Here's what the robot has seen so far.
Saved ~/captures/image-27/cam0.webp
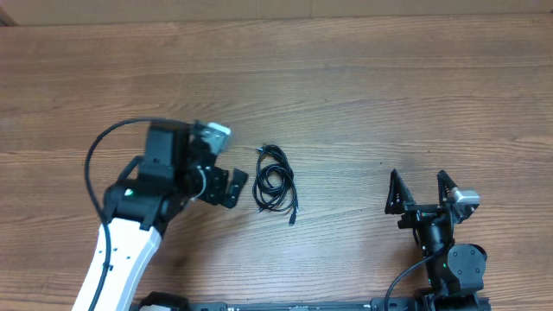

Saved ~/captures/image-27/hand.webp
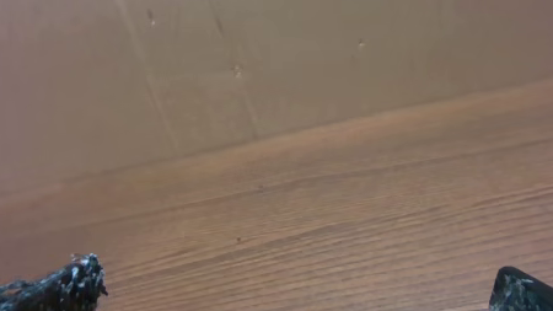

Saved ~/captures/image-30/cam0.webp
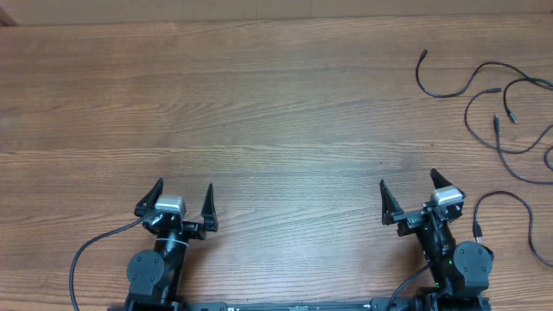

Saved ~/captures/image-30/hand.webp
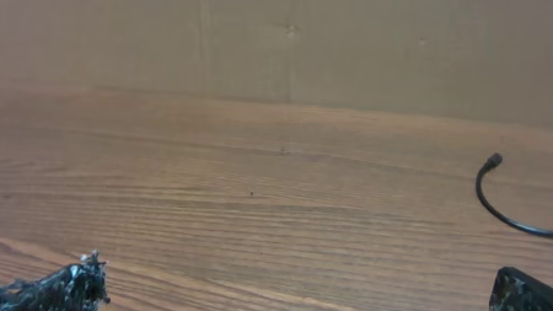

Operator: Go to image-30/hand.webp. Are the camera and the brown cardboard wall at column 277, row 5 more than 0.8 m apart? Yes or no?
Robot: No
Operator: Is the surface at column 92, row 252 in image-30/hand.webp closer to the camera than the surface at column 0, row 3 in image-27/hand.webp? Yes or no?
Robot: Yes
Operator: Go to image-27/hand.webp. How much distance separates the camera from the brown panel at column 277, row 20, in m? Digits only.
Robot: 0.574
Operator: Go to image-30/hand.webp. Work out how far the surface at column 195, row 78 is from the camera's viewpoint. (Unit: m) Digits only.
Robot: 0.689
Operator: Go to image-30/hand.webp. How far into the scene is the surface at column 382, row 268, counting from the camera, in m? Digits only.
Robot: 0.340
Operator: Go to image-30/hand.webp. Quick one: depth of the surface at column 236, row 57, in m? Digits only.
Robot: 0.648
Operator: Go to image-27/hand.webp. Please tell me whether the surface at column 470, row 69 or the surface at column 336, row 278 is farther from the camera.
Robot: surface at column 470, row 69
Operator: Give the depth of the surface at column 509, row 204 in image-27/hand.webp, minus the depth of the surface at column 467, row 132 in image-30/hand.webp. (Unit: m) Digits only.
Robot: -0.188
